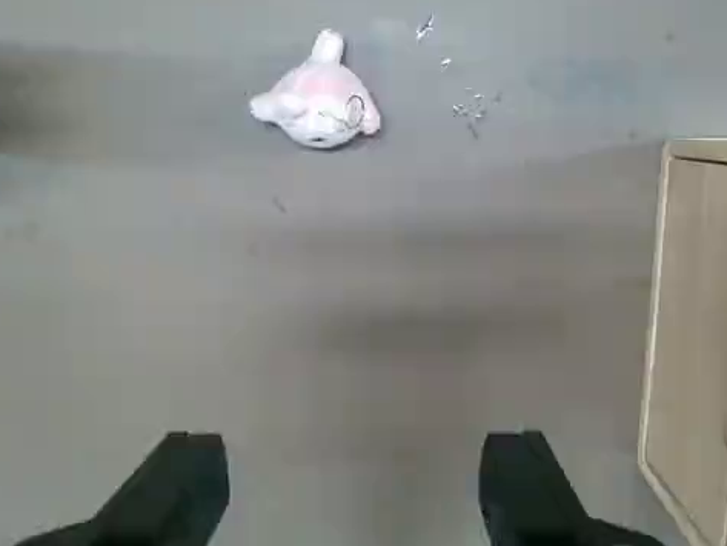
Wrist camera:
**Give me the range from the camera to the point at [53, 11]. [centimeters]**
53.8 cm.

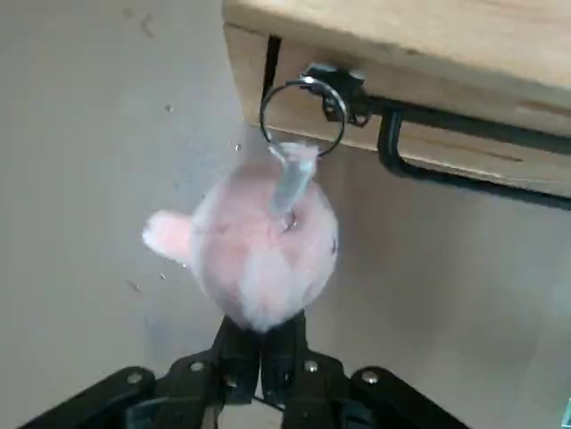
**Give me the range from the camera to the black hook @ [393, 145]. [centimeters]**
17.2 cm.

